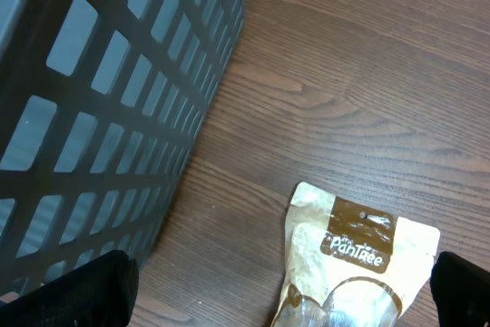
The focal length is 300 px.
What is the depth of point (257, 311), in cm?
31.9
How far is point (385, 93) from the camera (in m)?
0.332
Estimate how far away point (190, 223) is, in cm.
32.8
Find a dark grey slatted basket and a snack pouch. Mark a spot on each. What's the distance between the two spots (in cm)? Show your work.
Dark grey slatted basket: at (104, 68), depth ~ 12.3 cm
Snack pouch: at (360, 251), depth ~ 30.0 cm
Gap in the image plane ~ 20.5 cm
Depth gap = 30.0 - 12.3 = 17.7 cm
Total distance = sqrt(gap in the image plane**2 + depth gap**2) = sqrt(20.5**2 + 17.7**2) = 27.1 cm
